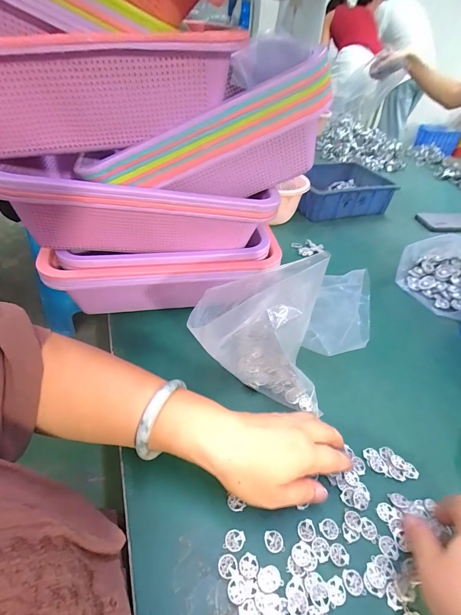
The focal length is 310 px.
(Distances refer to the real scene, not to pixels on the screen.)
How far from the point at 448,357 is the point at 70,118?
0.523 metres

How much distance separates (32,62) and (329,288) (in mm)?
365

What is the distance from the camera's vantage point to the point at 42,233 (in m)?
0.335

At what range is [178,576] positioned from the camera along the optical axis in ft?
0.772

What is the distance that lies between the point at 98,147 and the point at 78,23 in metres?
0.089

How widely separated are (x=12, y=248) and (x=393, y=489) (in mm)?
2174

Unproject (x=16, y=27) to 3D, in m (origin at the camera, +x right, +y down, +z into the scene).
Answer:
(-0.155, -0.203, 0.223)

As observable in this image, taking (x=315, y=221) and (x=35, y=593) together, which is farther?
(x=315, y=221)

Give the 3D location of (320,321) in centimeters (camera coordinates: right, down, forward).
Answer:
(10.9, 1.7, 37.2)

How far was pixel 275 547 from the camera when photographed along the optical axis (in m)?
0.252

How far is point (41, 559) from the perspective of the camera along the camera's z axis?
6.23 inches

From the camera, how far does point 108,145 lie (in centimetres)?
28.7

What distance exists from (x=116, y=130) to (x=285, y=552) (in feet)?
1.269

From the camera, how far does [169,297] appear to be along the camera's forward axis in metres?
0.421

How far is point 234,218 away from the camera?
13.64 inches

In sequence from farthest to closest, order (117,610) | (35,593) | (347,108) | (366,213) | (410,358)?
1. (347,108)
2. (366,213)
3. (410,358)
4. (117,610)
5. (35,593)

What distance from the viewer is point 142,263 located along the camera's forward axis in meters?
0.370

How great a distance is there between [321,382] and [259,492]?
175 mm

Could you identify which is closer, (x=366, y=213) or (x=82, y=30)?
(x=82, y=30)

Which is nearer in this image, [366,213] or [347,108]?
[366,213]

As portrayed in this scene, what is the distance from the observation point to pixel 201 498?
272mm

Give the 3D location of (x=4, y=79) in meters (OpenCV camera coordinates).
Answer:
(-0.166, -0.167, 0.226)

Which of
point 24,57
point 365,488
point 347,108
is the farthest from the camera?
point 347,108
